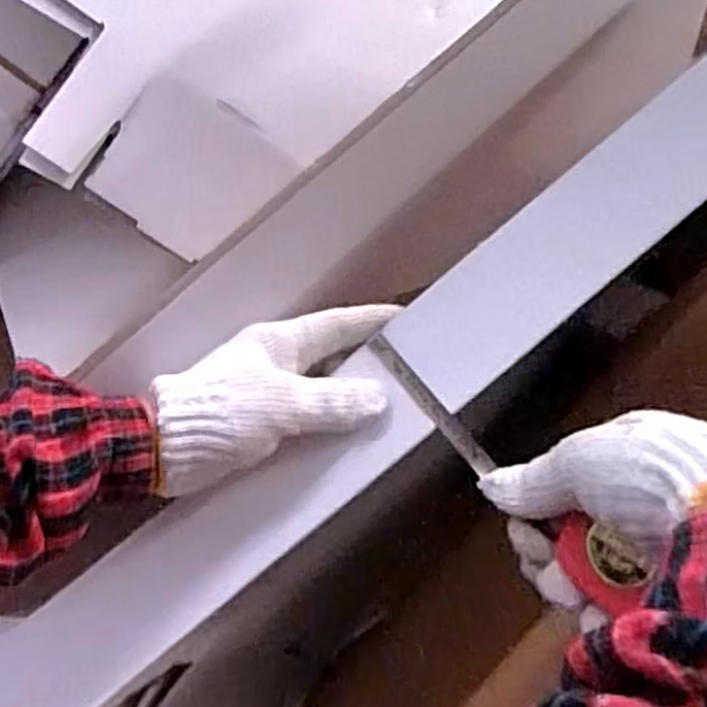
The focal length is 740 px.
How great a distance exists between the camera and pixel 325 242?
0.420 meters

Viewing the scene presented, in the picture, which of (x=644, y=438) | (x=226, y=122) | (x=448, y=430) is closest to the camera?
(x=644, y=438)

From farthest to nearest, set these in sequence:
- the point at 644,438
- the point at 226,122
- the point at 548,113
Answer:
the point at 226,122 > the point at 548,113 > the point at 644,438

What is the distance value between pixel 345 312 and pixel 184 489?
0.415 feet

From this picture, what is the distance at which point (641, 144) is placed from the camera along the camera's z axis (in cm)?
39.8

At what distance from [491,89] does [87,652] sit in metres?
0.377

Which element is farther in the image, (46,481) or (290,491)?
(290,491)

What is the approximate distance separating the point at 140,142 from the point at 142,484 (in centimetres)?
30.4

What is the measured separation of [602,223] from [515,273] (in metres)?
0.052

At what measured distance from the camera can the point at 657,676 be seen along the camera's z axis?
0.747 feet

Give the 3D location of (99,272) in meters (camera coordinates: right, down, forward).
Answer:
(-0.240, -0.080, 0.664)

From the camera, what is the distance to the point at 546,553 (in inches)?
14.69

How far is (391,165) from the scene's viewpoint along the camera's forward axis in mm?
417

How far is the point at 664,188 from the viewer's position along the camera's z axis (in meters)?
0.400

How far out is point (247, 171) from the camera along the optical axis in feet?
1.896

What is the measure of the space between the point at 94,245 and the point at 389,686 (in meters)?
0.649

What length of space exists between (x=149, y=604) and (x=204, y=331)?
0.142 m

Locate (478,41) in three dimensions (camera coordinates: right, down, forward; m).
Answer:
(0.069, -0.178, 0.402)

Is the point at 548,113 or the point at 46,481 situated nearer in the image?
the point at 46,481

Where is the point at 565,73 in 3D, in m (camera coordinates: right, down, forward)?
(0.134, -0.184, 0.471)

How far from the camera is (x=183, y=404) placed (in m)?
0.366

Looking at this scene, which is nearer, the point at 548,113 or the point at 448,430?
the point at 448,430

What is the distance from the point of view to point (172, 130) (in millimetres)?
562
